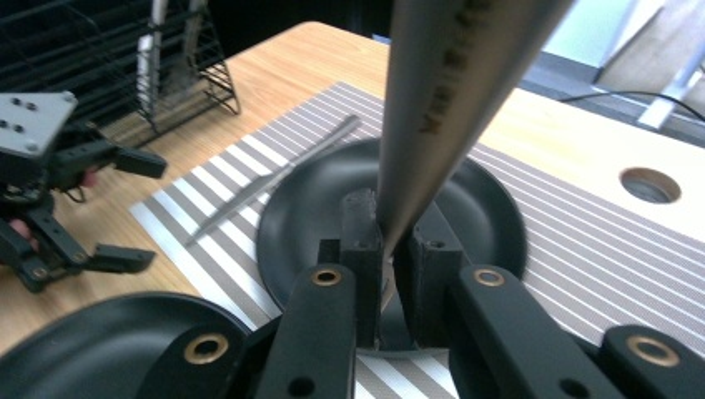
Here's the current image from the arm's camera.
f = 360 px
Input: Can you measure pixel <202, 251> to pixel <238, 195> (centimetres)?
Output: 6.7 cm
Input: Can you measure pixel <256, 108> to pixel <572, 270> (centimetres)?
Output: 38.4 cm
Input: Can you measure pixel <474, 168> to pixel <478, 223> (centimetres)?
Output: 5.3 cm
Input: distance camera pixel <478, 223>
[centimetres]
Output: 30.2 cm
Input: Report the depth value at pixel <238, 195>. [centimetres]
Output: 35.5 cm
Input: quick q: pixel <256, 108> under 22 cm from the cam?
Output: nope
